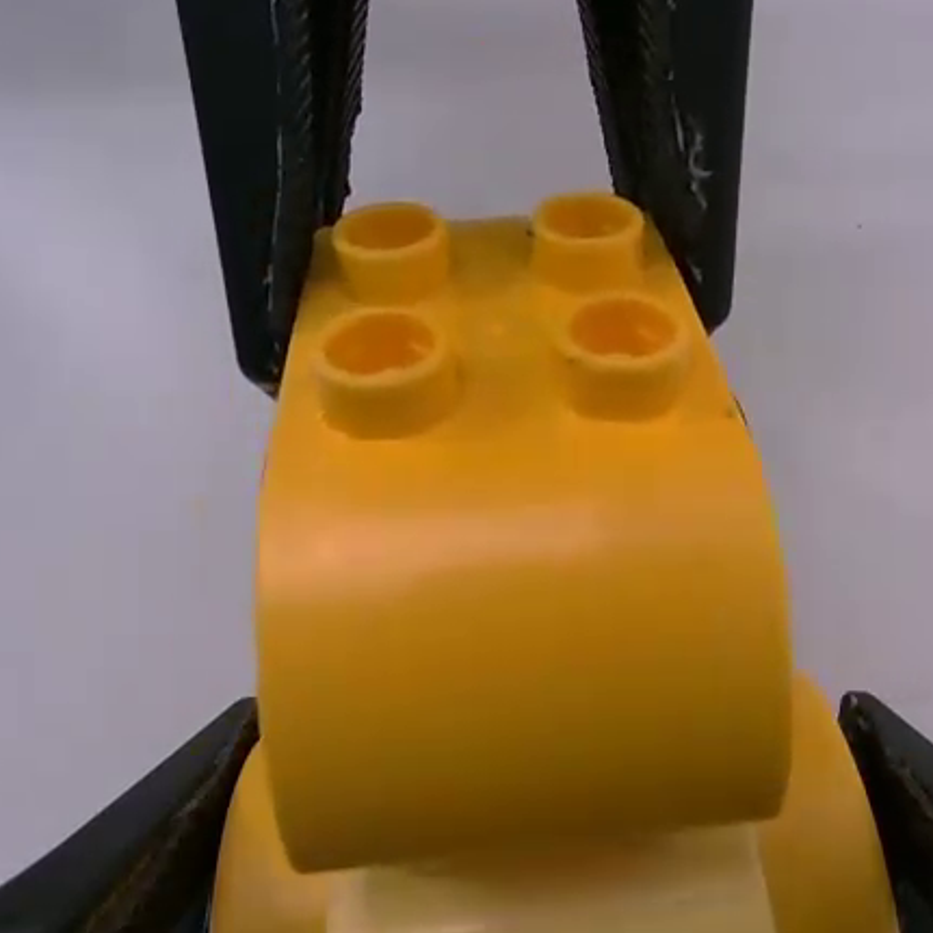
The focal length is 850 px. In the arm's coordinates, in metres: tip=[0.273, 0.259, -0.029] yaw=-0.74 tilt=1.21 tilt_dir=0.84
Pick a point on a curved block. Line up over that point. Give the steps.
Curved block: at (522, 624)
Going straight down, the gripper lands at: (563, 747)
Error right in the image ≈ -0.001 m
Error up in the image ≈ -0.012 m (measured parallel to the ground, though from here the point appears above the landing spot)
Image right, in the arm's axes = (cos(yaw), sin(yaw)) = (cos(-0.74), sin(-0.74)) = (0.738, -0.674)
Image up, in the arm's axes = (-sin(yaw), cos(yaw)) = (0.674, 0.738)
Move = error right × image right + error up × image up = -0.001 × (0.738, -0.674) + (-0.012) × (0.674, 0.738) = (-0.009, -0.008) m
Target = tip + move = (0.273, 0.259) + (-0.009, -0.008) = (0.264, 0.251) m
Distance to move = √((-0.009)² + (-0.008)²) = 0.012 m
Already lined up (within 0.02 m)? 0.012 < 0.02, so yes
